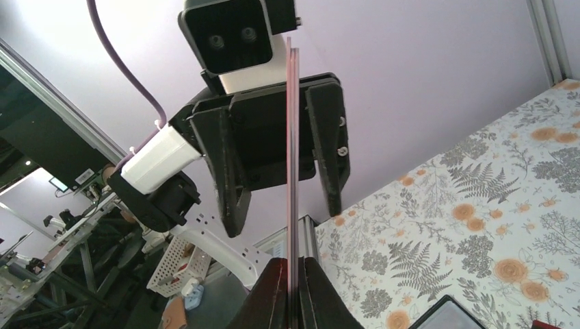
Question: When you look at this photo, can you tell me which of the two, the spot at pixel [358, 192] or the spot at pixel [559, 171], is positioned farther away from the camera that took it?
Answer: The spot at pixel [358, 192].

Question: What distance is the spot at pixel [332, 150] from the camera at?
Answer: 15.1 cm.

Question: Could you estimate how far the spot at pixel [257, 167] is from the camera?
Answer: 20.8 cm.

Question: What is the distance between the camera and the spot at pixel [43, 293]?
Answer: 287.2 cm.

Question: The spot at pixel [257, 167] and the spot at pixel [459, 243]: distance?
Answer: 49.0 cm.

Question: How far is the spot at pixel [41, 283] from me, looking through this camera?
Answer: 261.1 cm.

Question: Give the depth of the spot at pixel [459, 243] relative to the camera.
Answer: 53.8 cm.

